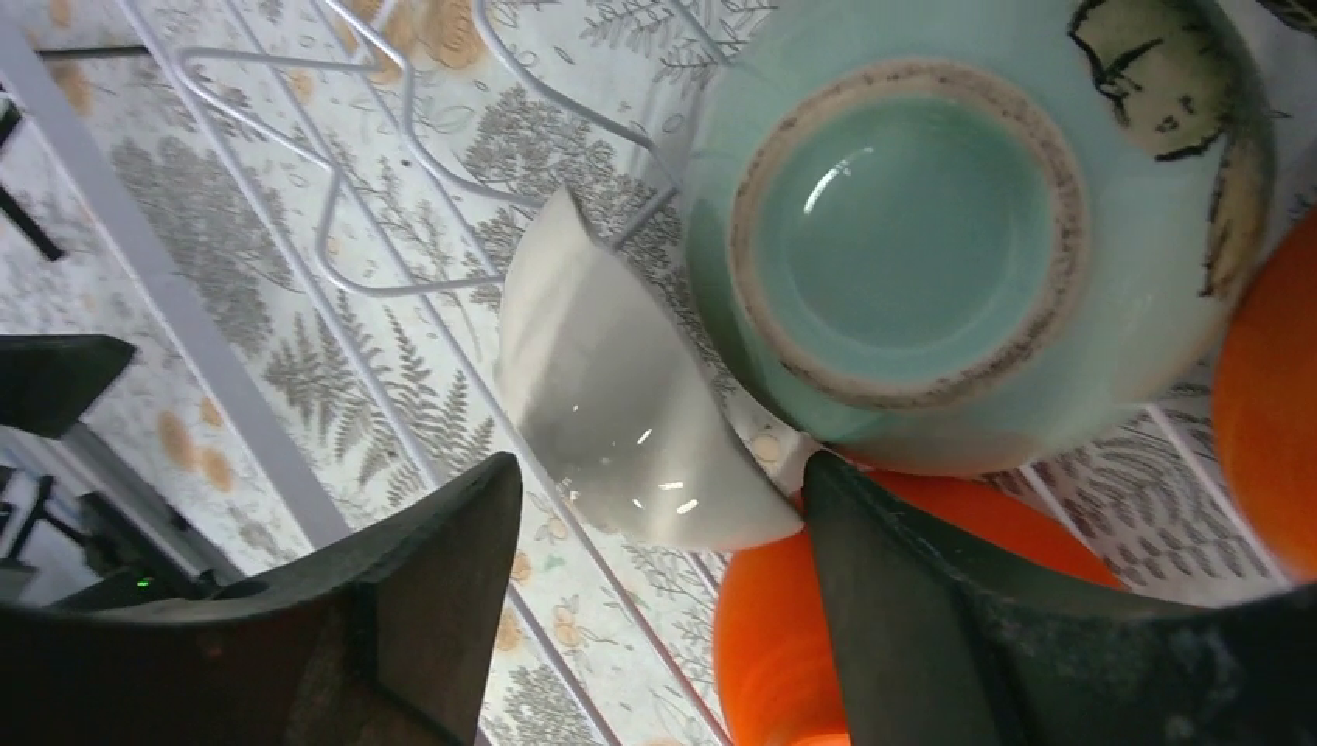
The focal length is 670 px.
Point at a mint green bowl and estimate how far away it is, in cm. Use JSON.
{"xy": [980, 170], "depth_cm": 9.3}
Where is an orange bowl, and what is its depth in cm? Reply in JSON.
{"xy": [1264, 397], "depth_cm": 12.6}
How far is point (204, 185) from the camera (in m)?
0.33
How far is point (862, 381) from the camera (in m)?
0.11
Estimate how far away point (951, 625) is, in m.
0.07
